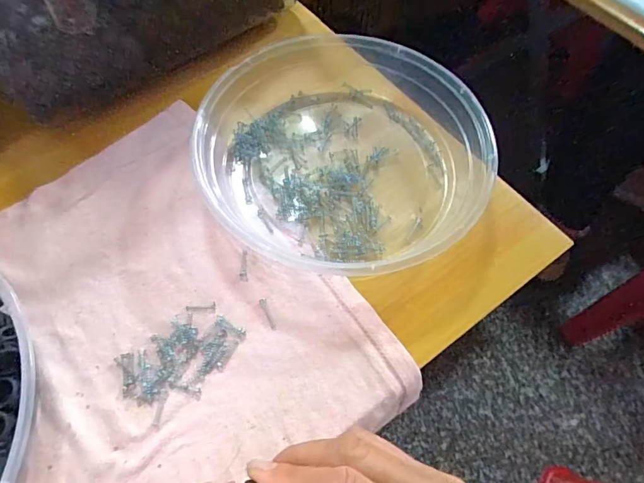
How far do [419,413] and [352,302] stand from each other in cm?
57.0

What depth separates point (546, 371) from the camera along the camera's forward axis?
0.811 m

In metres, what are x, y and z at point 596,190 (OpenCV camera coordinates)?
(0.478, -0.090, 0.775)

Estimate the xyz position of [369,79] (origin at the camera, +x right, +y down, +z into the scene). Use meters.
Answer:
(0.041, -0.141, 0.374)

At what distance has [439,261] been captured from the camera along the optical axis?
0.297 meters

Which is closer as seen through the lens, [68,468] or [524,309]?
[68,468]

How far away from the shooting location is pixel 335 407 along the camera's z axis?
253mm

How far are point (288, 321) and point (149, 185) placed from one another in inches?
5.95

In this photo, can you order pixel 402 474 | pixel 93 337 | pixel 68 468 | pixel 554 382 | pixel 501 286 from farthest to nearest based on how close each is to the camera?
1. pixel 554 382
2. pixel 501 286
3. pixel 93 337
4. pixel 68 468
5. pixel 402 474

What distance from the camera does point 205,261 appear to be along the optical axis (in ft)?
0.950

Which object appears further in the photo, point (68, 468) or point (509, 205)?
point (509, 205)

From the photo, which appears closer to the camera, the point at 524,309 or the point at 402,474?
the point at 402,474

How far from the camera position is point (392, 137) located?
34.6 centimetres

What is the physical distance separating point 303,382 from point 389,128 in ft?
0.686

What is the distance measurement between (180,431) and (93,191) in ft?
0.605

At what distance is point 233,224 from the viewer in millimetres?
301

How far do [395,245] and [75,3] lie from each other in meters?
0.262

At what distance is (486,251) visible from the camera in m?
0.306

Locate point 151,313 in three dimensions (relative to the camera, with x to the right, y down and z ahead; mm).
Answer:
(-110, 46, 271)

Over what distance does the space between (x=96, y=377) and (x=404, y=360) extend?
0.618 ft

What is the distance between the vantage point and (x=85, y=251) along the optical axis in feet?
0.947

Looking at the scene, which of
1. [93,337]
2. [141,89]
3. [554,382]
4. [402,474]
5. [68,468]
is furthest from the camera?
[554,382]

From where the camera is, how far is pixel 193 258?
0.953 feet
